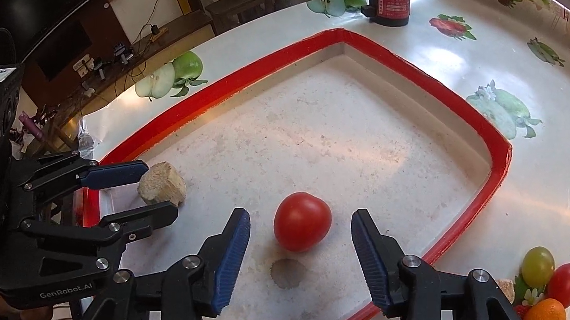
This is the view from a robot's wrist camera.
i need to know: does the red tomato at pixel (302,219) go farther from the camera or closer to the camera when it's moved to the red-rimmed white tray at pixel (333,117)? farther
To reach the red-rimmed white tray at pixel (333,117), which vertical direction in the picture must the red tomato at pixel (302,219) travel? up
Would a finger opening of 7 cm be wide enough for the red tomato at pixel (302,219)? Yes
